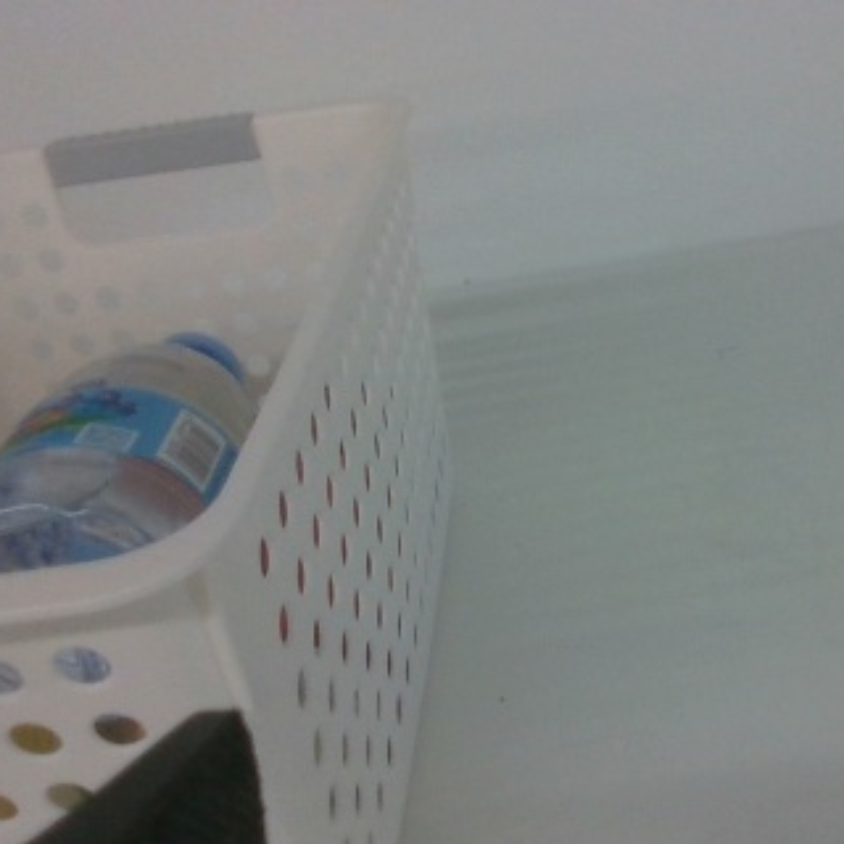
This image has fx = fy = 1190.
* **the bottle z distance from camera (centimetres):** 31.2
